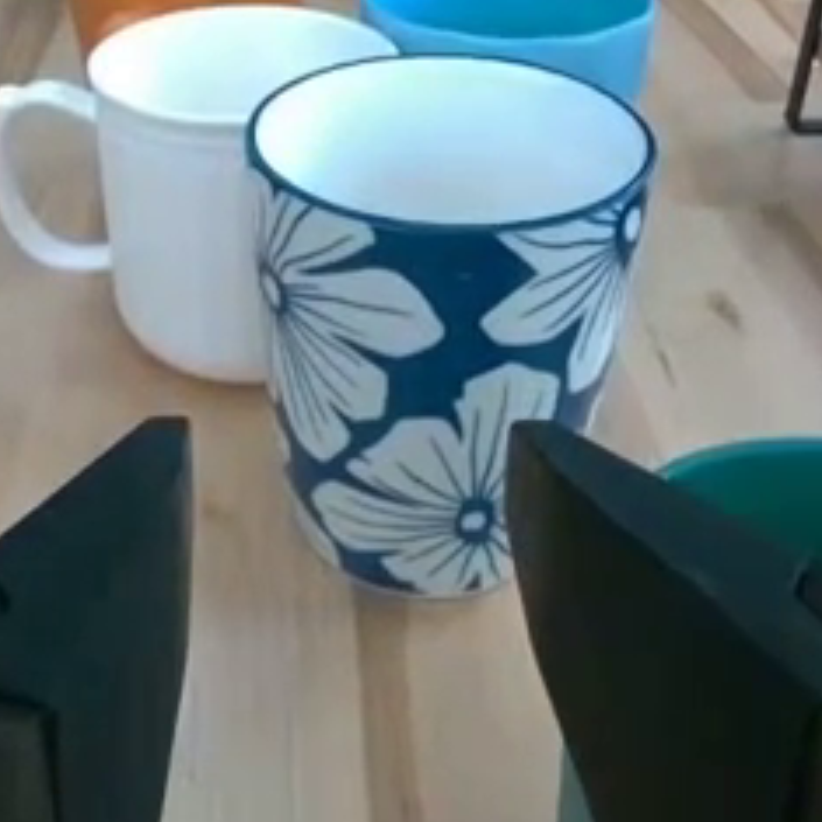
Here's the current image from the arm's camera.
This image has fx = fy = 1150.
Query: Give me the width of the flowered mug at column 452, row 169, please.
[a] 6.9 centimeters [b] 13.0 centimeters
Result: [a] 6.9 centimeters
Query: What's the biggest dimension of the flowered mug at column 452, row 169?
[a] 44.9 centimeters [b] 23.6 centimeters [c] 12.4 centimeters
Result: [c] 12.4 centimeters
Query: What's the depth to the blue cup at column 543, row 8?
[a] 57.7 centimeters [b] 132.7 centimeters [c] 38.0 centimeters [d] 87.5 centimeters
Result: [c] 38.0 centimeters
